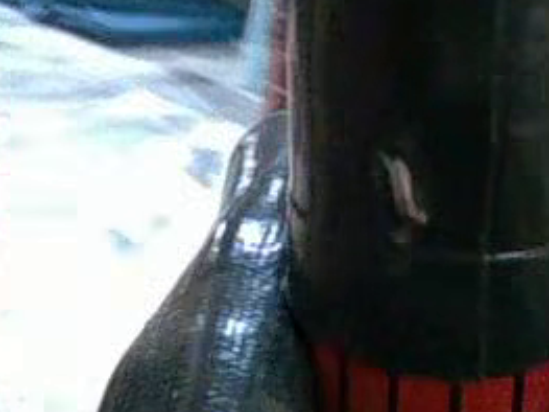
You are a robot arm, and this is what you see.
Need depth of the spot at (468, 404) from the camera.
6.2 cm

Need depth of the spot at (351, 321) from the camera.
6.2 cm

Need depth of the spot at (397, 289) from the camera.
5.9 cm

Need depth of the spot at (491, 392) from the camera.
6.1 cm

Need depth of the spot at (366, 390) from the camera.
6.4 cm

